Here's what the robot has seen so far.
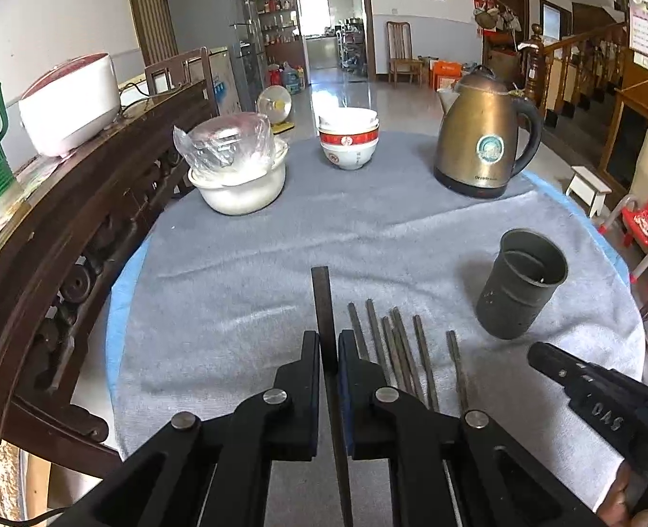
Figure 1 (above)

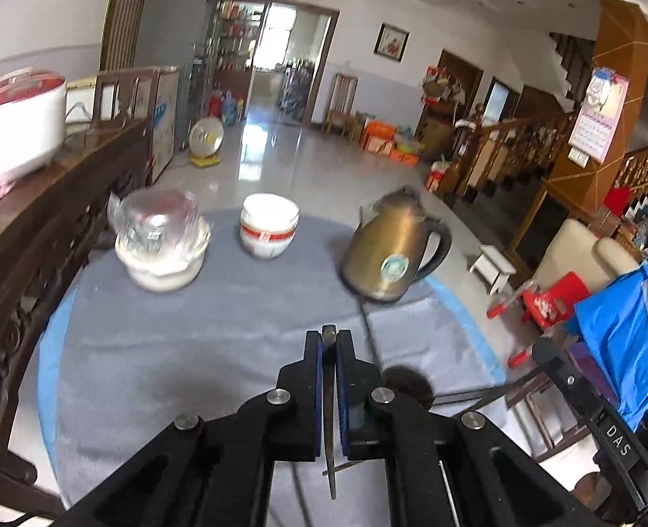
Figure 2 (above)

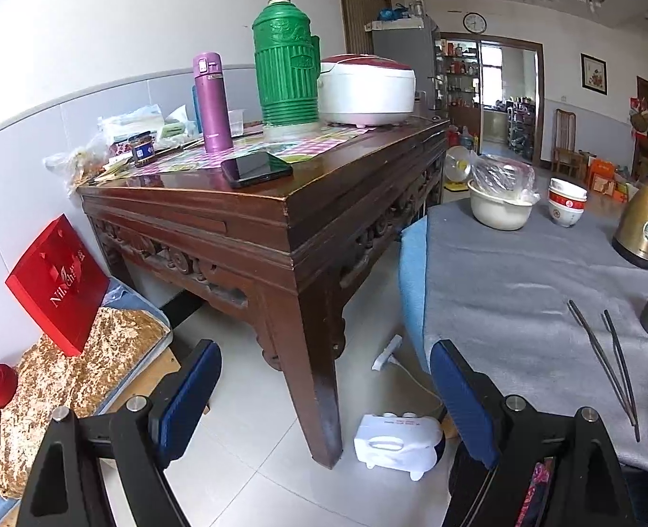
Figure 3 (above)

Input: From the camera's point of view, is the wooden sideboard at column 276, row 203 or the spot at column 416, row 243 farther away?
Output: The spot at column 416, row 243.
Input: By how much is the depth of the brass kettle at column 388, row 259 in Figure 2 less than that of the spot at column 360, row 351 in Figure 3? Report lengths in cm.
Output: 56.7cm.
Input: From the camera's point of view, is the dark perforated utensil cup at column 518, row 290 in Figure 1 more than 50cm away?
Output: No.
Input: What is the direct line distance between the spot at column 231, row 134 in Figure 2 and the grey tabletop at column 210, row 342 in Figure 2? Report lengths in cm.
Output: ~351.1cm.
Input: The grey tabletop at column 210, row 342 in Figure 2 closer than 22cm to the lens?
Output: No.
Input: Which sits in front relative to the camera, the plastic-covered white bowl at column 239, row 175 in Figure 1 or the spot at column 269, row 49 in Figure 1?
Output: The plastic-covered white bowl at column 239, row 175 in Figure 1.
